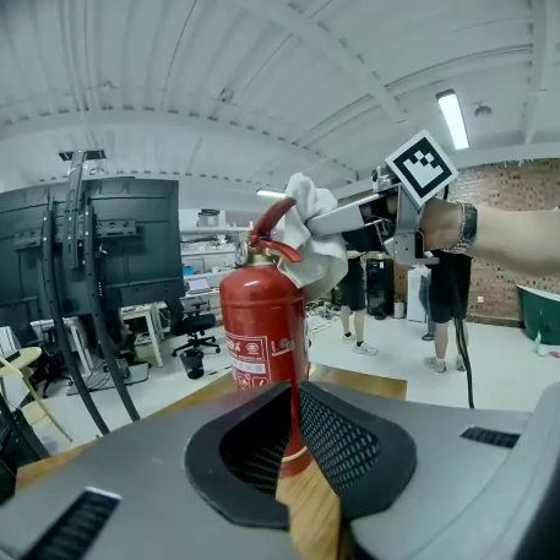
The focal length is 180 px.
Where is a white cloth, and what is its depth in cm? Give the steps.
Position in the image: (322, 267)
Opposite edges: (297, 173), (318, 297)
Apparent size = √((318 − 297)² + (297 − 173)²) = 126 px
Physical size ≈ 17.6 cm
Depth = focal length × physical size ÷ apparent size = 180 × 17.6 ÷ 126 = 25.1 cm
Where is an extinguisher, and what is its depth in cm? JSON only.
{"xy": [264, 306], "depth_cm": 21.9}
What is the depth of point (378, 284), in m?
3.16
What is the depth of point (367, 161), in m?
2.86
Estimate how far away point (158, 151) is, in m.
1.94
